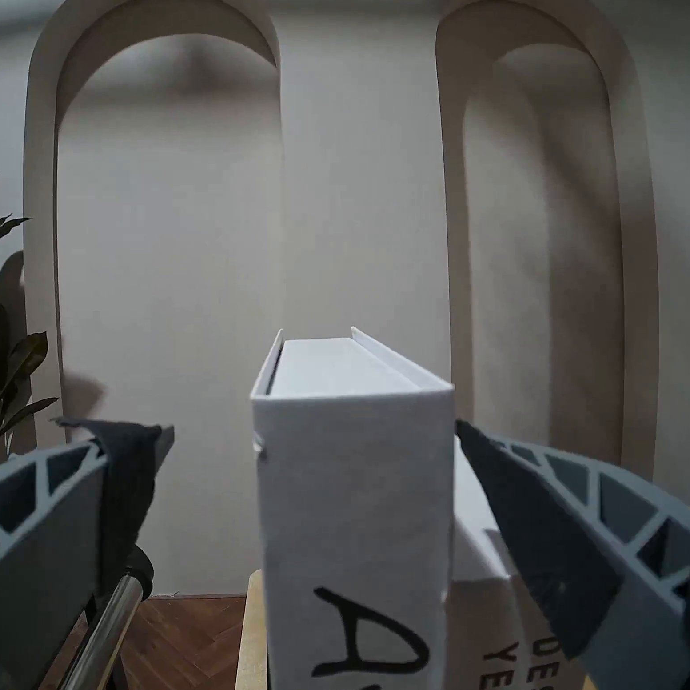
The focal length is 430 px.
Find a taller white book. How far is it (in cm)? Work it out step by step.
Location: (351, 420)
Opposite edges: (262, 540), (450, 540)
Span in pixels = 450 − 262 = 188 px
Actual span ≈ 3.8 cm
Depth = focal length × actual span ÷ span in pixels = 430 × 3.8 ÷ 188 = 8.7 cm
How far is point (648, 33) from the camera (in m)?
1.346
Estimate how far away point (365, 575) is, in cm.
8.4
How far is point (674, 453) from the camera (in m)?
1.379
